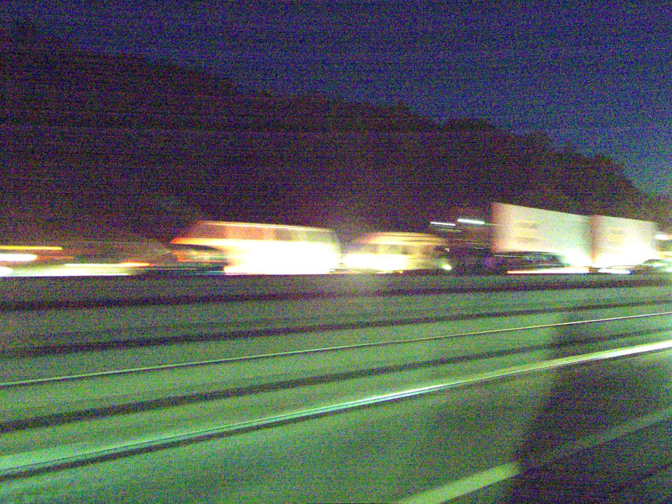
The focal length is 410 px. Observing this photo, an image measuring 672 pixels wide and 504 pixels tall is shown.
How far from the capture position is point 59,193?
6375 cm

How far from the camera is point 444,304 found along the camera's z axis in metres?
3.03

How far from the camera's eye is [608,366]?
15.7 feet

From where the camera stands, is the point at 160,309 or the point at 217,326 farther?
the point at 217,326

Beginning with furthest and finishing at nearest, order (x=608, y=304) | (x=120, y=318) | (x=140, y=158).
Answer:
1. (x=140, y=158)
2. (x=608, y=304)
3. (x=120, y=318)

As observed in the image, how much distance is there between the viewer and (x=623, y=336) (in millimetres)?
4277

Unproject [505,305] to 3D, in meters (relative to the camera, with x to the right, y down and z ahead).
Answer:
(1.41, 0.42, 3.37)

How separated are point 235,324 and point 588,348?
3.46 metres

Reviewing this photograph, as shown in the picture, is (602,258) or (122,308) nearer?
(122,308)

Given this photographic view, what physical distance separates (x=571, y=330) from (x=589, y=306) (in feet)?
1.34

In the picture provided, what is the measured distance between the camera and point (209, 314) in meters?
2.24

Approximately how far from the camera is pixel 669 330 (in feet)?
15.8

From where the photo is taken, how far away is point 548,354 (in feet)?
11.9

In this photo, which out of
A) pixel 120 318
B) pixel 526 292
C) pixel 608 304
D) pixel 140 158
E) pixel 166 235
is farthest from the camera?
pixel 140 158

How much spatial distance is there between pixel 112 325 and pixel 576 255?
25.9m

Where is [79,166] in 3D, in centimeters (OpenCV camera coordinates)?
(-3785, -1210, 6321)

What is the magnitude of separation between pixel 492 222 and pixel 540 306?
17.3 m

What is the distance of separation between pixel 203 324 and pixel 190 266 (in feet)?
26.9

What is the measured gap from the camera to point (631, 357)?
5.27 meters

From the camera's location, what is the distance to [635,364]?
198 inches

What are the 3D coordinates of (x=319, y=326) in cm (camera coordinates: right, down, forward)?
(-10, 45, 260)

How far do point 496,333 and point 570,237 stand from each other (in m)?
22.9
